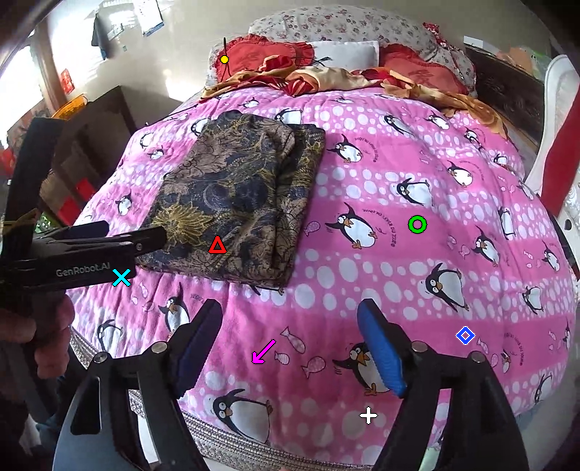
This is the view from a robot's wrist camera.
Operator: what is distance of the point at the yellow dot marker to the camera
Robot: The camera is 71.3 cm from the point at the yellow dot marker.
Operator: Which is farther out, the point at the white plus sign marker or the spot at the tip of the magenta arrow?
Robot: The more distant is the spot at the tip of the magenta arrow.
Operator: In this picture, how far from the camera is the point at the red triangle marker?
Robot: Close to 20.5 cm.
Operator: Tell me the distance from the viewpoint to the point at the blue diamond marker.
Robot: 14.5 cm.
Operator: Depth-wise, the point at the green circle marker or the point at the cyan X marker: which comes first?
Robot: Pretty sure it's the point at the cyan X marker.
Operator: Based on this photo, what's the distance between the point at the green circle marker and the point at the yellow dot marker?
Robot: Estimated: 103.8 cm.
